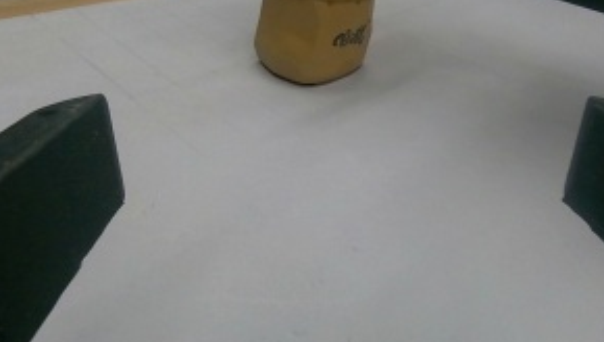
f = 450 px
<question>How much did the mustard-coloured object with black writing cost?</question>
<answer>Can't tell from the photo.</answer>
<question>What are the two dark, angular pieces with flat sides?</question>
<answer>They are the fingers of a gripper.</answer>
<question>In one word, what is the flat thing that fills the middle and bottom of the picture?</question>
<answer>Table</answer>
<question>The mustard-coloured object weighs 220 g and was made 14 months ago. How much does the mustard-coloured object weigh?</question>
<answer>The mustard-coloured object weighs 220 g.</answer>
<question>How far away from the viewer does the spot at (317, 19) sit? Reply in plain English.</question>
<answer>It's 27.8 cm away.</answer>
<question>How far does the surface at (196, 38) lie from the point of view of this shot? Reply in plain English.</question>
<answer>35.0 cm.</answer>
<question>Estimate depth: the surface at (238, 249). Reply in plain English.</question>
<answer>About 19.4 cm from the camera.</answer>
